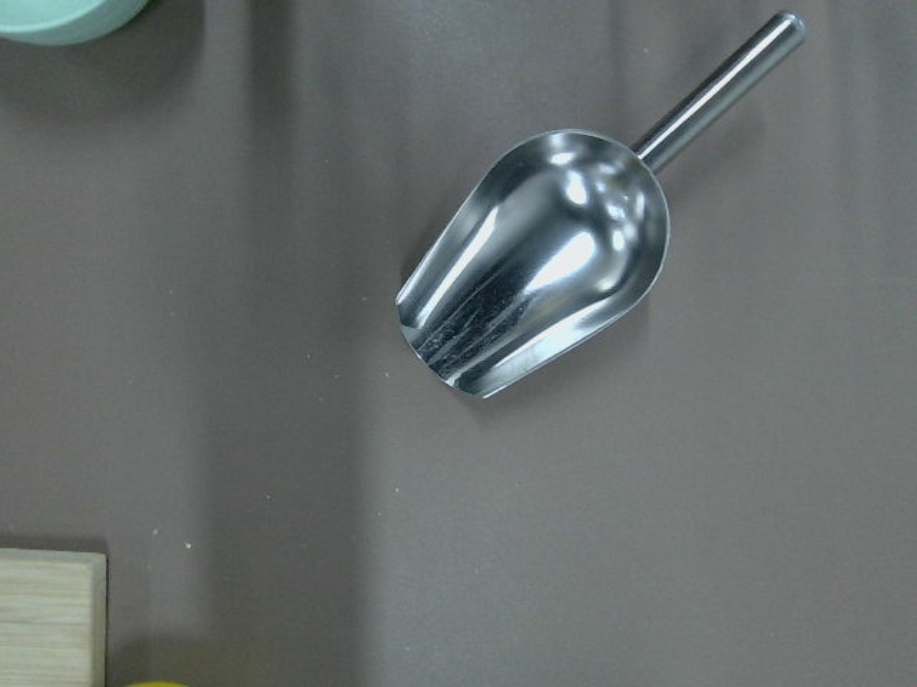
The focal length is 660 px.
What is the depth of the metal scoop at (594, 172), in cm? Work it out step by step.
True size ≈ 7.8 cm
Edges: (554, 132), (667, 246)
Size in the image = √((667 − 554)² + (246 − 132)²) = 161 px
Depth = focal length × true size ÷ size in the image = 660 × 7.8 ÷ 161 = 32.0 cm
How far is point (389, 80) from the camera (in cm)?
36.2
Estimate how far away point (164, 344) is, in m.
0.363
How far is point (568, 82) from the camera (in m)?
0.362
